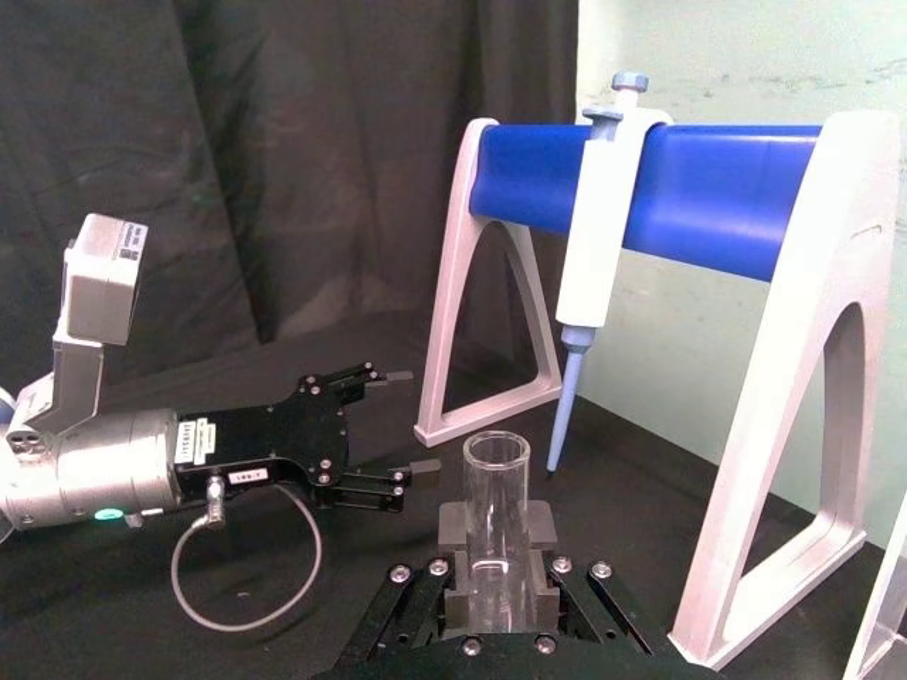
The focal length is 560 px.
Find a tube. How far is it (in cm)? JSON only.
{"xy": [492, 598], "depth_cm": 14.2}
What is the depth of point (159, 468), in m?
0.297
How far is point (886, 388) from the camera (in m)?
0.602
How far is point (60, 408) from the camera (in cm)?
26.0
